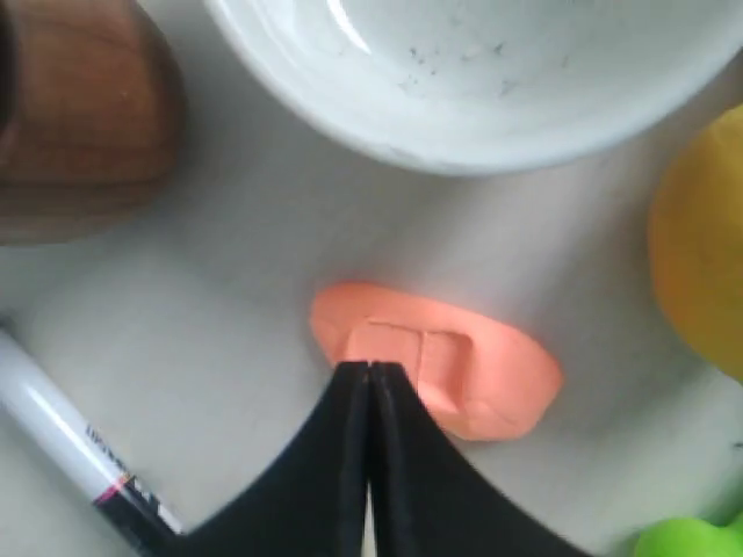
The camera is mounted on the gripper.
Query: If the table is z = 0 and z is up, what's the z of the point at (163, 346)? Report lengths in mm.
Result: 0 mm
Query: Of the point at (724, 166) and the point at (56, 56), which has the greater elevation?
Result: the point at (56, 56)
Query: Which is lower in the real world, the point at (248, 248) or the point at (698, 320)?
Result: the point at (248, 248)
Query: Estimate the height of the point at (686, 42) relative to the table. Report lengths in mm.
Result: 47 mm
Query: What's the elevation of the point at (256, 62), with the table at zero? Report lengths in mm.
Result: 58 mm
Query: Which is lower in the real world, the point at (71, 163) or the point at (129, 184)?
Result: the point at (129, 184)
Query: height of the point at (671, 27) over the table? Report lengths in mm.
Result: 40 mm
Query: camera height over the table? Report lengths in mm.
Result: 177 mm
